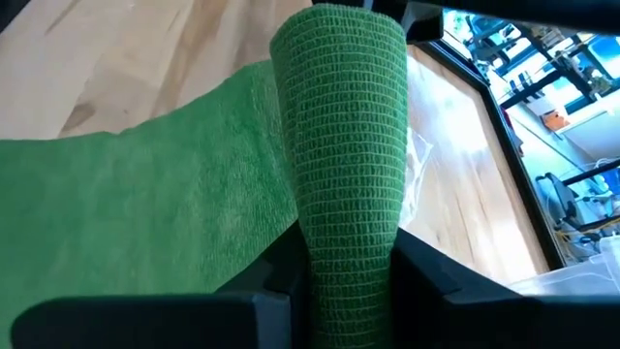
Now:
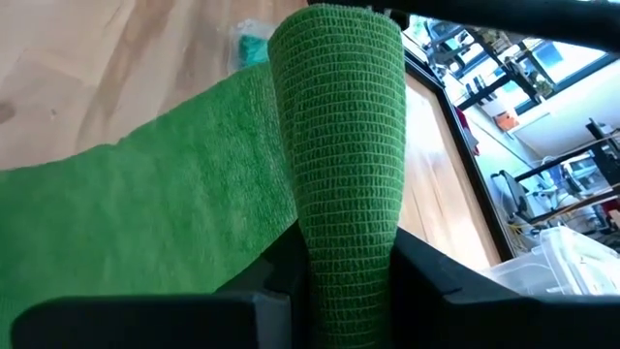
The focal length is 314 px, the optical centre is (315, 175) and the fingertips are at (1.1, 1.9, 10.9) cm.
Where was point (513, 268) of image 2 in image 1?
[564, 277]
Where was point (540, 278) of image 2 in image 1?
[596, 289]
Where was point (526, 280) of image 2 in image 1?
[579, 290]
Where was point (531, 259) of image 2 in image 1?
[586, 268]
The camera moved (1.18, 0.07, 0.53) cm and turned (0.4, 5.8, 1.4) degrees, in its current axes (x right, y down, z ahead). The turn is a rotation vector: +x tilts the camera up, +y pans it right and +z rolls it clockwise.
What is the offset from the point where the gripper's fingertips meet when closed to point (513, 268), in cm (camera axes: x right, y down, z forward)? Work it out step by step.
Match in image 1: (564, 277)
Lens distortion: small
With the camera's turn undone = (564, 277) rotated by (-0.4, -5.8, -1.4) degrees = (519, 267)
Disparity in x = 519 - 513 = 6 px, too small to triangulate
Depth ~ 29.3 cm
Right of the camera ~ 18.7 cm
Down from the camera ~ 8.7 cm
Offset = (right, down, depth) - fingertips = (18.7, 8.7, 29.3) - (1.1, 1.9, 10.9) = (17.6, 6.8, 18.4) cm
Between the fingers? no
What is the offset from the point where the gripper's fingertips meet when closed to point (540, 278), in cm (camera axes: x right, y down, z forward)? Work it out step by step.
Match in image 1: (596, 289)
Lens distortion: small
With the camera's turn undone = (596, 289) rotated by (-0.4, -5.8, -1.4) degrees = (546, 276)
Disparity in x = 546 - 540 = 6 px, too small to triangulate
Depth ~ 26.9 cm
Right of the camera ~ 19.5 cm
Down from the camera ~ 8.9 cm
Offset = (right, down, depth) - fingertips = (19.5, 8.9, 26.9) - (1.1, 1.9, 10.9) = (18.4, 7.0, 16.0) cm
Between the fingers? no
